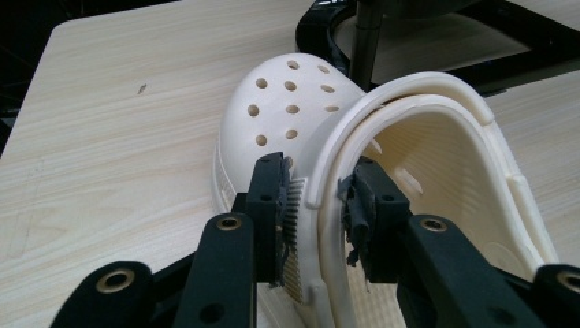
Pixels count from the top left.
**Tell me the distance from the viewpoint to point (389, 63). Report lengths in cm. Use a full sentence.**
Point (389, 63) has a depth from the camera of 29.9 cm.

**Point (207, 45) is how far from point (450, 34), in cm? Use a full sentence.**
Point (207, 45) lies at a distance from point (450, 34) of about 27.7 cm.

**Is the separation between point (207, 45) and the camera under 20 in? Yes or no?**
Yes.

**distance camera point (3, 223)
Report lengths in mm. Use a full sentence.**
The distance between the lens and point (3, 223) is 194 mm.

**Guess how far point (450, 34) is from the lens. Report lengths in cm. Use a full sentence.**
From the lens, point (450, 34) is about 33.2 cm away.

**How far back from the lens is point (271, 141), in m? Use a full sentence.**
Looking through the camera, point (271, 141) is about 0.147 m away.

